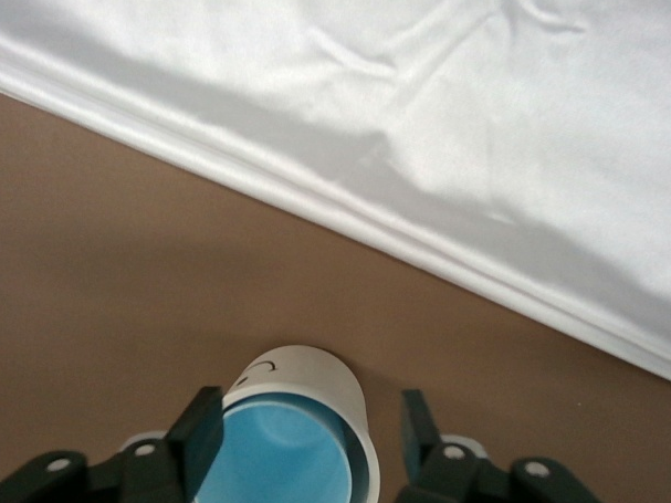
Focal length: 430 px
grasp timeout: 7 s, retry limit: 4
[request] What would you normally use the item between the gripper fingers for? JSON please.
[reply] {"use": "holding drinks"}
[request] Can you tell how far the surface at (586, 232) is from the camera? Answer in centimetres. A rough figure will do.
[reply] 26 centimetres, roughly.
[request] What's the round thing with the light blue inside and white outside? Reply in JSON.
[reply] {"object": "cup"}
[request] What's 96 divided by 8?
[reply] 96 divided by 8 is 12.
[request] Which one is more distant from the lens: the white mug seen at (313, 383) or the surface at (554, 67)?
[reply] The surface at (554, 67) is further.
[request] Camera-to-blue cup seen at (278, 464) range? Answer in centimetres. A rough figure will do.
[reply] The depth is 21 centimetres.
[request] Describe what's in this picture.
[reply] Two black gripper fingers are on either side of a white cup with a blue interior, over a brown surface with white fabric across the upper part.
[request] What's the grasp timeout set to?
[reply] The grasp timeout is set to 7 s.
